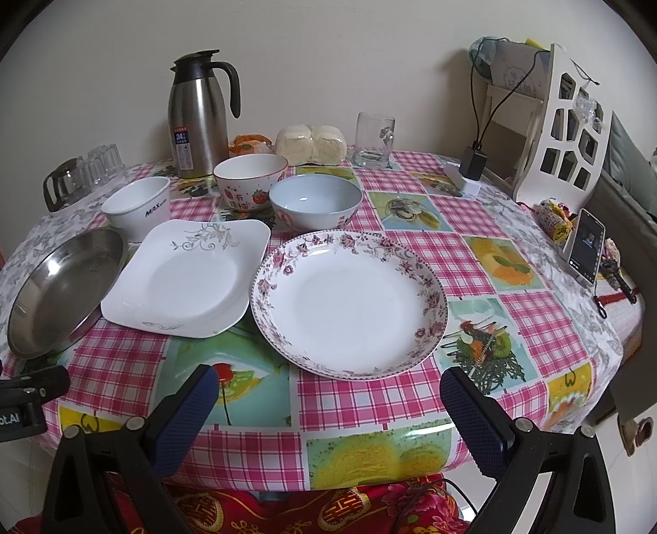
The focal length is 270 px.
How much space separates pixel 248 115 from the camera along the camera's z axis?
59.6 cm

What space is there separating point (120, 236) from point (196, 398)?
0.312m

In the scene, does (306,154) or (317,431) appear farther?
(306,154)

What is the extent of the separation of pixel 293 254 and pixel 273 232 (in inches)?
3.08

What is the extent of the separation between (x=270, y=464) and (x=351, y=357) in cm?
10.7

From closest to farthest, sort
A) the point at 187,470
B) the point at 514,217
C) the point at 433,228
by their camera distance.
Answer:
the point at 187,470
the point at 433,228
the point at 514,217

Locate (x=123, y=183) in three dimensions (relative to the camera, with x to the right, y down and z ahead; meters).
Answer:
(-0.509, -0.221, 0.496)

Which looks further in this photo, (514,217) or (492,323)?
(514,217)

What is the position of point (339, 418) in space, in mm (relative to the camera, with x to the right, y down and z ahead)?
(8, 108, 168)

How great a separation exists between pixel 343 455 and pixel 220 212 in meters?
0.359

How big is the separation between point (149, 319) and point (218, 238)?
0.132 metres

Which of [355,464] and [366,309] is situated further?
[366,309]

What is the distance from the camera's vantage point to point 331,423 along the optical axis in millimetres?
165

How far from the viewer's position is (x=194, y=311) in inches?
9.03

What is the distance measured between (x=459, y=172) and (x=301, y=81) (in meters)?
0.448

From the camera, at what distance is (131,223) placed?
0.286 meters

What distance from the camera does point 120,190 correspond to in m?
0.321

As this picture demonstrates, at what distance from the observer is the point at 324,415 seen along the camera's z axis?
0.170 m

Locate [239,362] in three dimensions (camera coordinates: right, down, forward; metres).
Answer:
(-0.073, 0.077, 0.200)

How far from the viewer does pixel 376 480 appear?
0.479 feet

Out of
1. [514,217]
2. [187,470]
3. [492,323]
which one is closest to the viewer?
[187,470]

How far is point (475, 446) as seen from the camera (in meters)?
0.064

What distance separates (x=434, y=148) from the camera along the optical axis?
715mm
